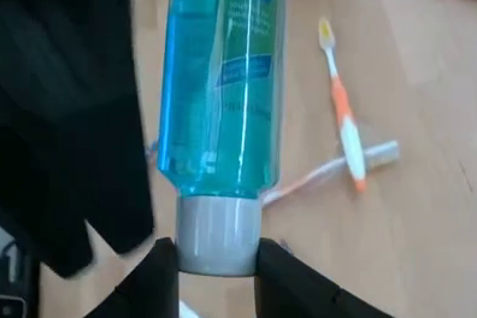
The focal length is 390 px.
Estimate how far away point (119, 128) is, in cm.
10.0
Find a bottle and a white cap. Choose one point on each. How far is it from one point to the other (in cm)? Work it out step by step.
Bottle: pixel (223, 75), depth ≈ 9.6 cm
White cap: pixel (217, 219), depth ≈ 9.5 cm
Difference across the image ≈ 3.6 cm
Depth difference = 9.6 - 9.5 = 0.1 cm
Straight-line distance = sqrt(difference across the image^2 + depth difference^2) = sqrt(3.6^2 + 0.1^2) = 3.6 cm
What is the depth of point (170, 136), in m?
0.101
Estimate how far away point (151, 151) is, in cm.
39.9
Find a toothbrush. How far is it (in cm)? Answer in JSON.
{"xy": [348, 131], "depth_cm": 32.9}
